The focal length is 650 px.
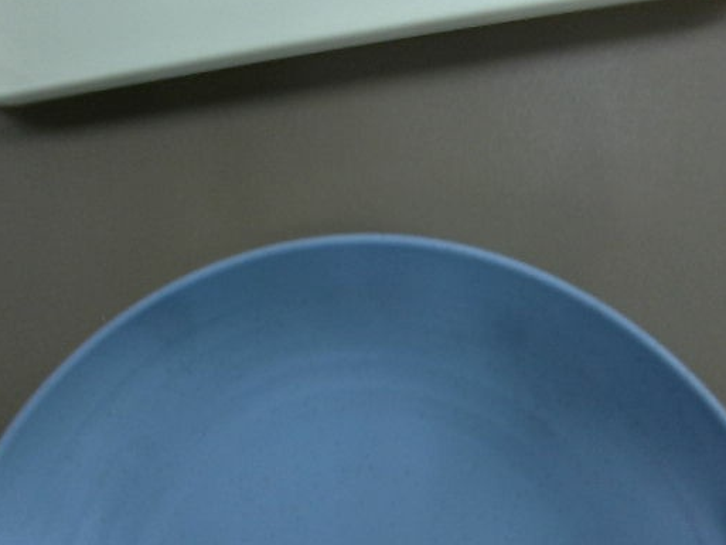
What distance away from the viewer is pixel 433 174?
0.683 ft

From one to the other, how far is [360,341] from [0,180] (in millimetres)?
138

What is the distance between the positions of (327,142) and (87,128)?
8.4 cm

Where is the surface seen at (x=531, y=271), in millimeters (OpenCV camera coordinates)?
(45, 0, 173)

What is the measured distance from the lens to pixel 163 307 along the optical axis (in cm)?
17.9

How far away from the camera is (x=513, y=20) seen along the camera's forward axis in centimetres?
21.7

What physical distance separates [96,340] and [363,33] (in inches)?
4.90

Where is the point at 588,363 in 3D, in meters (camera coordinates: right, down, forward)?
(0.061, 0.025, 0.176)

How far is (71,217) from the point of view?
220 mm

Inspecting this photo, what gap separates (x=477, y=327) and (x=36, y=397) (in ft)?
0.391

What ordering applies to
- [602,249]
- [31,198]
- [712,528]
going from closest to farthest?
1. [712,528]
2. [602,249]
3. [31,198]

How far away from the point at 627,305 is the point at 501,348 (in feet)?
0.138

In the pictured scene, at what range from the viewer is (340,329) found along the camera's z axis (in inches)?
7.47

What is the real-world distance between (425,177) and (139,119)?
0.328ft

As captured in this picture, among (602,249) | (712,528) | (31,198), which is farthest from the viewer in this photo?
(31,198)

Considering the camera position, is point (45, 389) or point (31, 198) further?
point (31, 198)

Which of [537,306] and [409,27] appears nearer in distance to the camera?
[537,306]

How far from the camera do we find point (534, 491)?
0.181 metres

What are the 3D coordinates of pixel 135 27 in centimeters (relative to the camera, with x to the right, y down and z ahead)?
(-8.0, -8.6, 23.2)

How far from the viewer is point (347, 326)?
0.190 metres

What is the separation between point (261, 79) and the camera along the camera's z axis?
223 millimetres

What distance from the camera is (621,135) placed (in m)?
0.204

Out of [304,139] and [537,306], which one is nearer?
[537,306]
